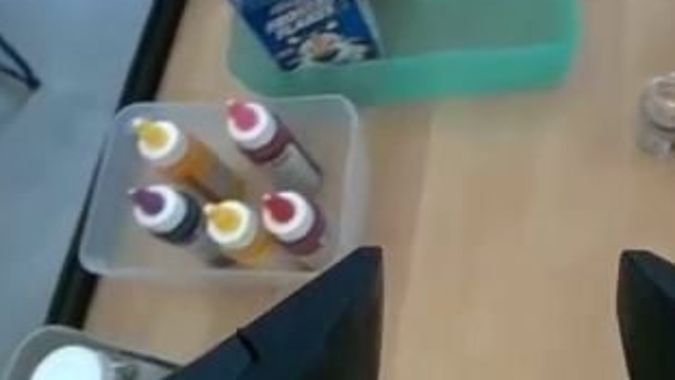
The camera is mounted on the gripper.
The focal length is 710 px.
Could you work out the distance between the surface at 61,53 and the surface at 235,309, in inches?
about 58.9 inches
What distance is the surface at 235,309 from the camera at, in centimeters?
about 52.6 centimeters
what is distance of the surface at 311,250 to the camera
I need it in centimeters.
about 45.6 centimeters
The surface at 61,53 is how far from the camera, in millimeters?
about 1827 millimeters
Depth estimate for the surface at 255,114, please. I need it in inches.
about 18.1 inches
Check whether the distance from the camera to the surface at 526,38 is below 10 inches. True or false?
false
